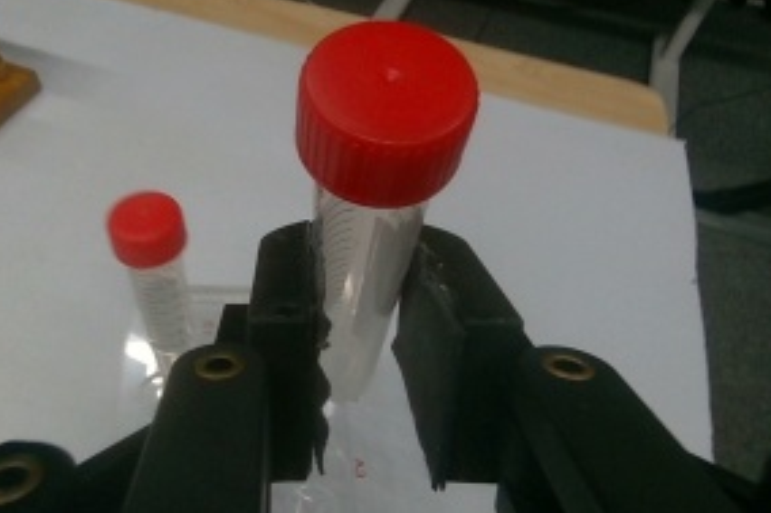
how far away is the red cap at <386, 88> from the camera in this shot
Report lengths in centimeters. Its depth is about 5.7 centimeters.
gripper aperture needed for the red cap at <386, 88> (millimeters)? Around 17 millimeters, I'd say.
